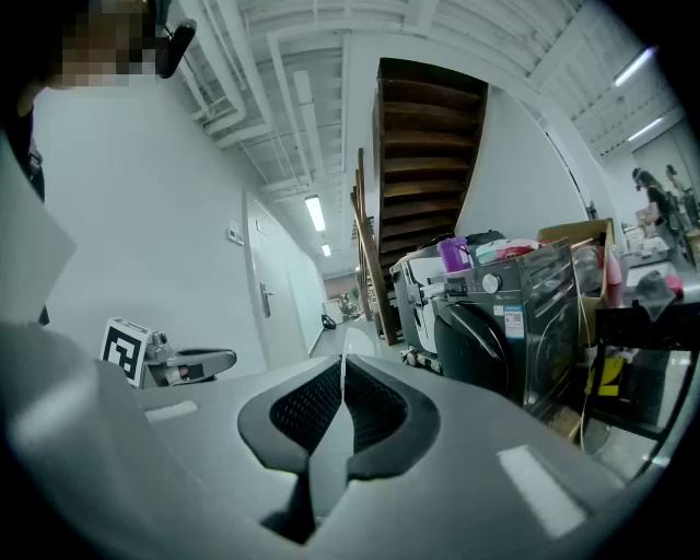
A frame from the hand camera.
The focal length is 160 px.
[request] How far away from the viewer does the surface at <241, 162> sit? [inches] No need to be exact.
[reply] 54 in
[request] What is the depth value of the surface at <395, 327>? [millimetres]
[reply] 2216 mm
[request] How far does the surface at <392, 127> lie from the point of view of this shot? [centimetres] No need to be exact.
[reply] 120 cm
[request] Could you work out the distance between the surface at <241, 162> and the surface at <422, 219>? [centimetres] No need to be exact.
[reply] 233 cm
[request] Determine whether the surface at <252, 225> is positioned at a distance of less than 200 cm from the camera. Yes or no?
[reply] Yes
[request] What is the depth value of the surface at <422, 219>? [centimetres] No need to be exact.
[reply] 212 cm
